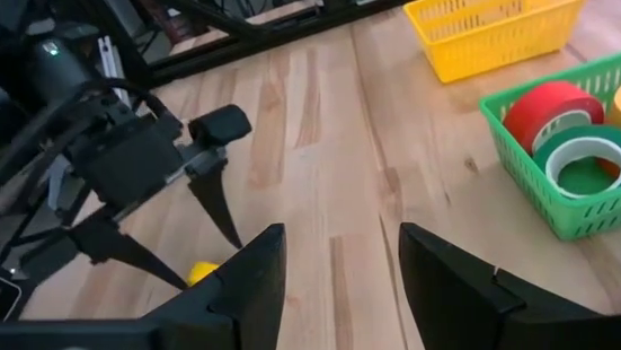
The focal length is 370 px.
In terms of distance to the camera, which is greater: the spot at (147,77) or the spot at (595,181)? -> the spot at (147,77)
In terms of depth, which comes first from the camera: the spot at (126,58) or the tape rolls located at (583,132)? -> the tape rolls located at (583,132)
Would the spot at (312,277) be more than 60 cm from the camera in this shot? Answer yes or no. -> no
Please compare the spot at (619,209) and the spot at (124,19) and say which is nearer to the camera. -> the spot at (619,209)
does the spot at (101,141) exceed 12 cm in distance from the camera
Answer yes or no. -> yes
need distance the tape rolls located at (583,132) to the spot at (312,277)
A rough figure will do. -> 21 cm
